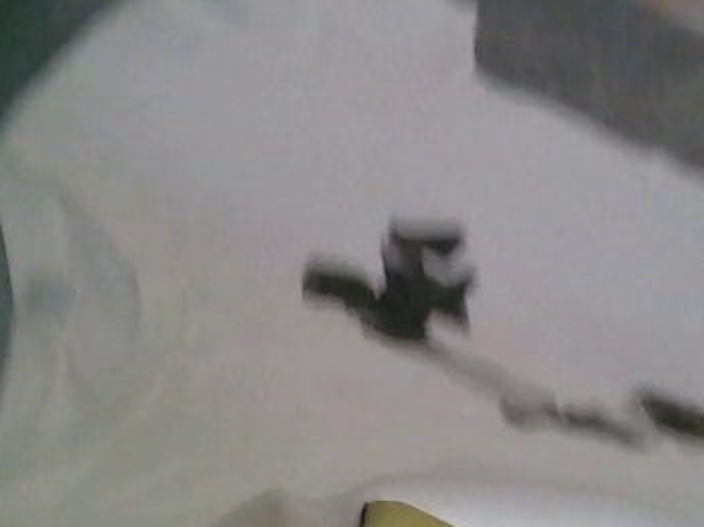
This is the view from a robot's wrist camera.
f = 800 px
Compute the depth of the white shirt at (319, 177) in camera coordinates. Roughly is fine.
Maybe 19 inches.
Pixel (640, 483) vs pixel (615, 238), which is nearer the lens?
Pixel (640, 483), it seems.
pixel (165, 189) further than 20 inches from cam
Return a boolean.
false
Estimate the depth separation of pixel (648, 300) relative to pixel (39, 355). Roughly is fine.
Around 8 inches deeper.
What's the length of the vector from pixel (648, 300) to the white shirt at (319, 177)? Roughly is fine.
About 10 inches.
